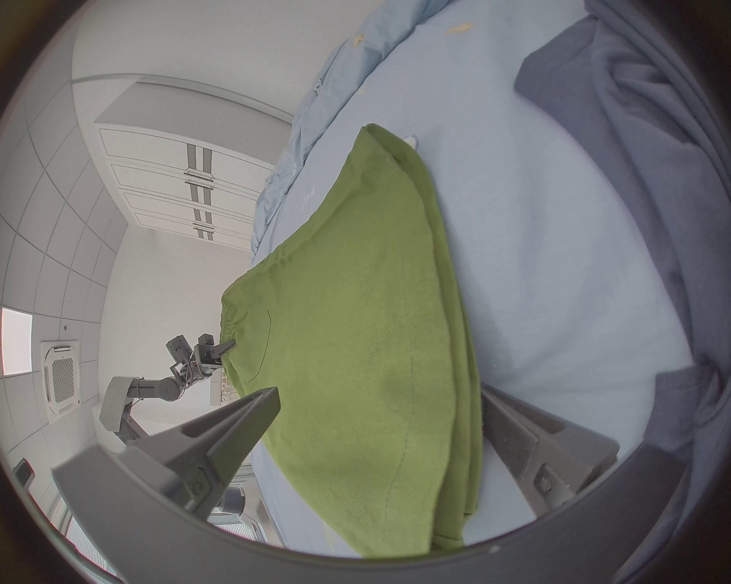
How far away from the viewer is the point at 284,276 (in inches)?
10.12

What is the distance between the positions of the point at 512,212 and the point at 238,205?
6.406 ft

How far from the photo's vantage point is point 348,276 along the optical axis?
14.0 cm

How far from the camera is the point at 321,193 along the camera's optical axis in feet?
0.91

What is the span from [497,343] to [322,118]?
0.55m

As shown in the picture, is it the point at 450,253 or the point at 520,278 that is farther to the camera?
the point at 450,253

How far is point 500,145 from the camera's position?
0.240ft

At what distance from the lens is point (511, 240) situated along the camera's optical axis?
0.224 feet

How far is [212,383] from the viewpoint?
2.50 meters

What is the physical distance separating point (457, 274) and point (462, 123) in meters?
0.10

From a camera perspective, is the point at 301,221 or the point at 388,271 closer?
the point at 388,271

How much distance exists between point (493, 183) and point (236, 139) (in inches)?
61.42

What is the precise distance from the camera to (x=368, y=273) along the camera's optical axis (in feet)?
0.40

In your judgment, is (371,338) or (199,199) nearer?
(371,338)

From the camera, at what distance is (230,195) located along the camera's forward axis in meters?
1.32

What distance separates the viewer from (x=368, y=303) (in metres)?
0.12

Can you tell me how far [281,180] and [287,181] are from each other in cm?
4.8

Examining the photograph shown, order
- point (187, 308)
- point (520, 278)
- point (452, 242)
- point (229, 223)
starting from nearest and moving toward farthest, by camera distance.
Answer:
point (520, 278) < point (452, 242) < point (229, 223) < point (187, 308)

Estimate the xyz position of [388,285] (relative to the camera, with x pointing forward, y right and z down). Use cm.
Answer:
(10.5, 1.3, -0.4)

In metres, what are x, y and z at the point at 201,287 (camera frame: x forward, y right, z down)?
(2.285, -2.280, -0.078)

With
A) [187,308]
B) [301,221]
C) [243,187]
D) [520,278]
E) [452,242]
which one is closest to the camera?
[520,278]

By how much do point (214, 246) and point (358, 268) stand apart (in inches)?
117.92

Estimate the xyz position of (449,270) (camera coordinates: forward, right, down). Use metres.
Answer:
(0.084, 0.038, -0.010)
